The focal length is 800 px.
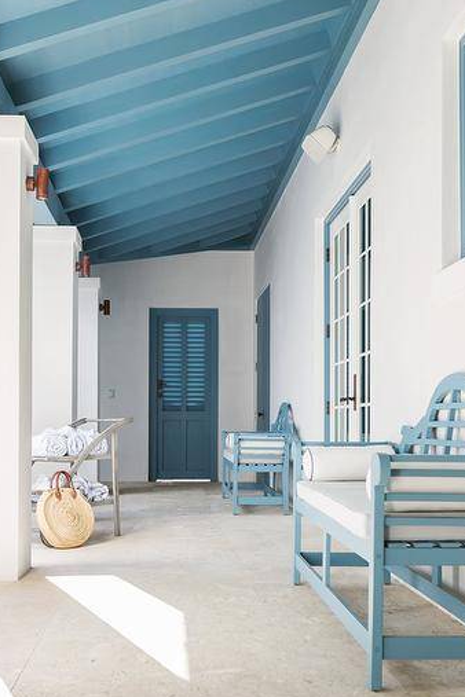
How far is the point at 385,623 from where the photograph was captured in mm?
2888

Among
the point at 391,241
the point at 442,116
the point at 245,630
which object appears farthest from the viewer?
the point at 391,241

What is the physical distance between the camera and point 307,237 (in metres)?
6.30

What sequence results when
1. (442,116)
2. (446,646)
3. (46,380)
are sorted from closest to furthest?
(446,646)
(442,116)
(46,380)

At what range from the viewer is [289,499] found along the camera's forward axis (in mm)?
6639

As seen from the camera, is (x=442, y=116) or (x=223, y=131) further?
(x=223, y=131)

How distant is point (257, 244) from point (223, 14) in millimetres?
5519

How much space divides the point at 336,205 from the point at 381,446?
2.31 metres

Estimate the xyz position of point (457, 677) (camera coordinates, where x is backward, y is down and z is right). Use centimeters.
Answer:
(-231, 97, 66)

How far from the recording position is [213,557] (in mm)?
4254

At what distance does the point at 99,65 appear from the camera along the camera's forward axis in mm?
4482

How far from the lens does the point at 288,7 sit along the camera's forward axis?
4.56 meters

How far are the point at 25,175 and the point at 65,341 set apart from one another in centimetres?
274

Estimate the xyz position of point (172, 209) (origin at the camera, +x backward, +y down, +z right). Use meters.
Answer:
(-7.79, -1.32, -0.57)

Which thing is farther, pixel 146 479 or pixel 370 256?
pixel 146 479

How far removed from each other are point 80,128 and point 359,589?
3301 mm

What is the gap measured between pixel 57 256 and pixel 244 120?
6.52 feet

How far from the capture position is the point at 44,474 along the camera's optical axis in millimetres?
6583

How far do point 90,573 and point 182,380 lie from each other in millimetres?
6155

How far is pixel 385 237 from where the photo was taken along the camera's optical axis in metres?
4.05

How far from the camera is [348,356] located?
16.9 ft

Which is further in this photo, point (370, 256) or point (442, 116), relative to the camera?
point (370, 256)

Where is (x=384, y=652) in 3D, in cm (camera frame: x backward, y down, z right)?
(-221, 85, 43)
